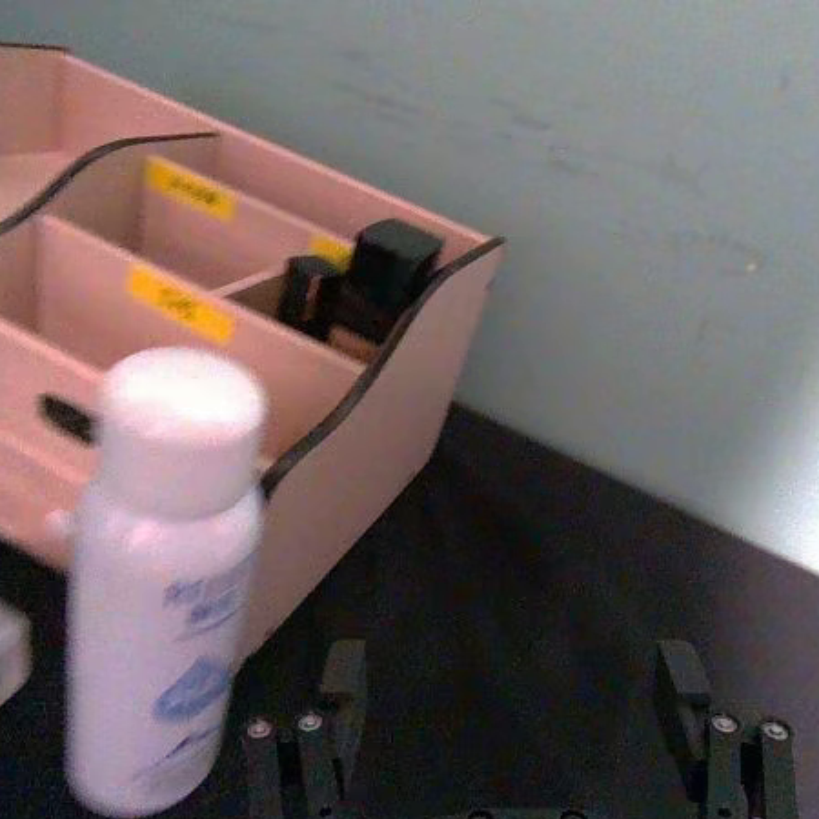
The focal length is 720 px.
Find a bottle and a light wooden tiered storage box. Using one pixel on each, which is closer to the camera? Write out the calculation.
Bottle: at (168, 510), depth ≈ 15.8 cm
Light wooden tiered storage box: at (88, 222), depth ≈ 32.1 cm
Depths: 15.8 < 32.1
Answer: bottle
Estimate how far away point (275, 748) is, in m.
0.132
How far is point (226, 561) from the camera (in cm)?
17.1
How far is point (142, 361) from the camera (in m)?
0.159
